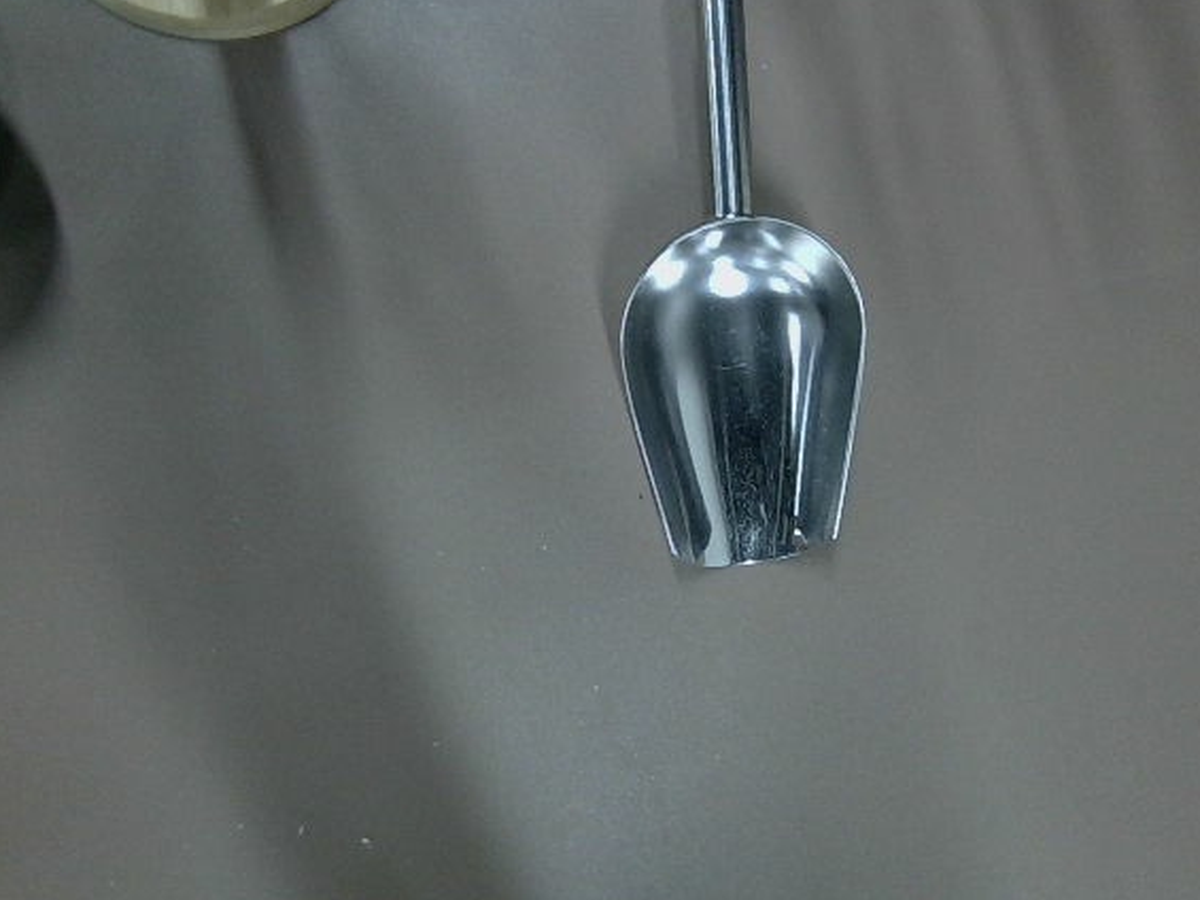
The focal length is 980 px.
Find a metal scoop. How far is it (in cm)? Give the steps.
Position in the image: (744, 321)
Opposite edges: (742, 9), (742, 563)
Span in the image = 563 - 9 = 554 px
Physical span ≈ 21.9 cm
Depth = focal length × physical span / span in the image = 980 × 21.9 / 554 = 38.7 cm
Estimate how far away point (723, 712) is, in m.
0.423
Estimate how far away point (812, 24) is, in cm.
42.1
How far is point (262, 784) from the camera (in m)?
0.402
